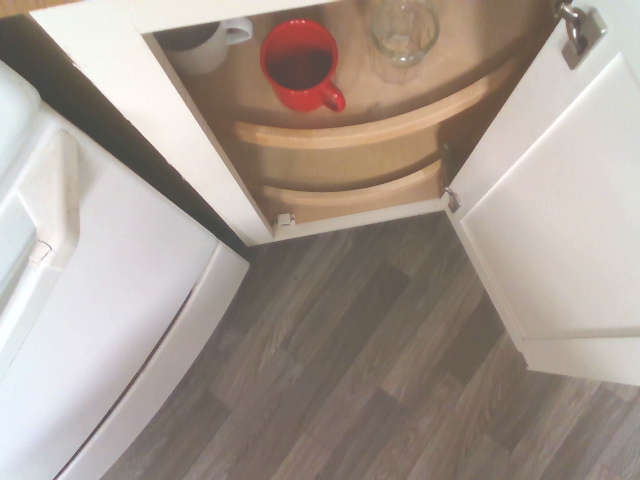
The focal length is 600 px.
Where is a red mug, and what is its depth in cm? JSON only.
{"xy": [298, 54], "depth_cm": 74.6}
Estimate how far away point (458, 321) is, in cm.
113.7
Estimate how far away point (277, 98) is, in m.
0.762
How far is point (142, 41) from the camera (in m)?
0.398
